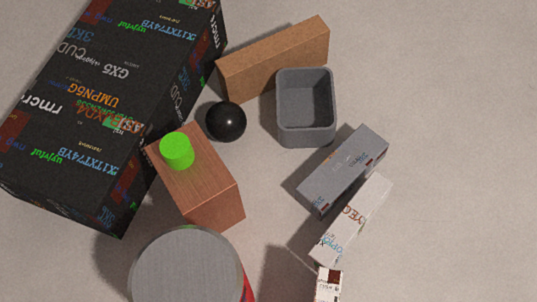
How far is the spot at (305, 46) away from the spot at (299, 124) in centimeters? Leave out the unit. 7.4
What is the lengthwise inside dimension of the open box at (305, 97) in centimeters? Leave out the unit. 6.4
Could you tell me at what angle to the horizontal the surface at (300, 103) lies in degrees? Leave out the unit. 0
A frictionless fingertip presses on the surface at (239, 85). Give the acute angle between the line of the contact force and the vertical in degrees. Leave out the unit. 90
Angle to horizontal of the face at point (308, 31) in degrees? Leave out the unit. 0
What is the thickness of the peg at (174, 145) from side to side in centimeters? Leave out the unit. 2.3
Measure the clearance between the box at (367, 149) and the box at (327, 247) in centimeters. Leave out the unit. 0.8
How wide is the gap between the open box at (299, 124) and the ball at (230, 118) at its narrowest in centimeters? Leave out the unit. 2.8
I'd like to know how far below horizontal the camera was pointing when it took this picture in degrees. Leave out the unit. 63
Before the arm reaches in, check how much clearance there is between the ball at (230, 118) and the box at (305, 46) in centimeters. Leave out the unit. 0.7
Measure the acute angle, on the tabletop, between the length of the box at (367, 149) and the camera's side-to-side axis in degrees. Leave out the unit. 45
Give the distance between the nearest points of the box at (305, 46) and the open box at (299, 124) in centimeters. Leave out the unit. 0.4
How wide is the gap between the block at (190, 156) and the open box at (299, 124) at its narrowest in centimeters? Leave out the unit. 6.5
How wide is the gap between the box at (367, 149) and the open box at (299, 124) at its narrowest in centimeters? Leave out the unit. 1.3
